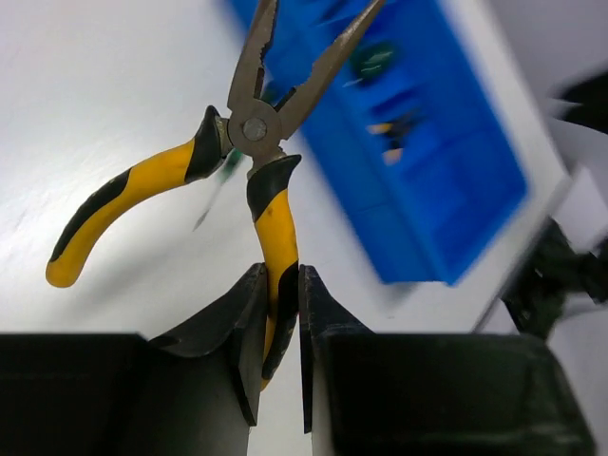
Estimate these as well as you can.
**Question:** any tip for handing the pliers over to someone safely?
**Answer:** Offer them handle first

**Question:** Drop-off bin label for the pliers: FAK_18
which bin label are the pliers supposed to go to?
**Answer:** FAK_18

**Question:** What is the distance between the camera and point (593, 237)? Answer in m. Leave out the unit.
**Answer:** 0.664

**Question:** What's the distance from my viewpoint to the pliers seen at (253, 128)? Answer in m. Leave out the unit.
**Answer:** 0.132

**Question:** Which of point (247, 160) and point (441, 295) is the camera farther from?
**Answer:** point (441, 295)

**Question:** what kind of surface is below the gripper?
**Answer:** A plain whitish tabletop

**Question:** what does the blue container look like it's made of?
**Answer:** Plastic, by the look of it

